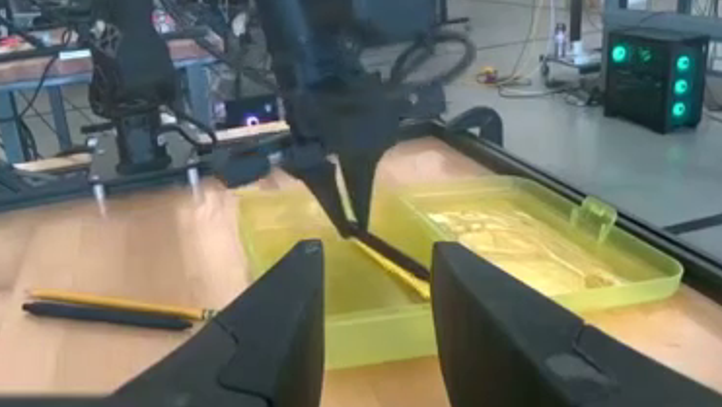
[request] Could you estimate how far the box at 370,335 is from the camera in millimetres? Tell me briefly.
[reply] Somewhere near 370 mm.
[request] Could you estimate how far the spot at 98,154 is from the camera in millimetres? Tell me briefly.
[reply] Somewhere near 738 mm.
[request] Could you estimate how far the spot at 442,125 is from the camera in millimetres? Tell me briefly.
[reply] Somewhere near 802 mm.
